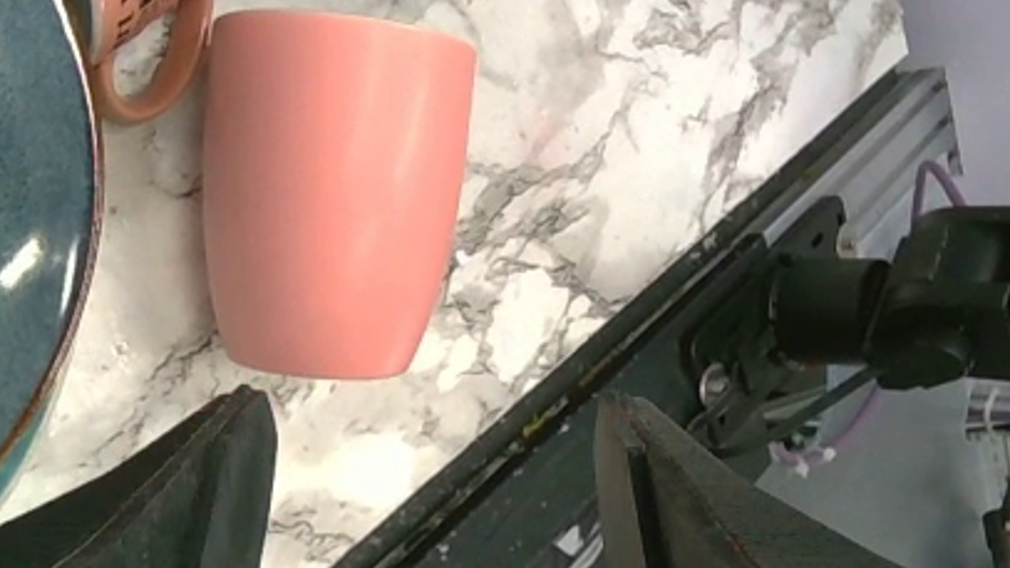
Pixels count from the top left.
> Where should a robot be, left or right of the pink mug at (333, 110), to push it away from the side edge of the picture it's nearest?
left
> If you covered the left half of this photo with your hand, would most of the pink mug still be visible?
no
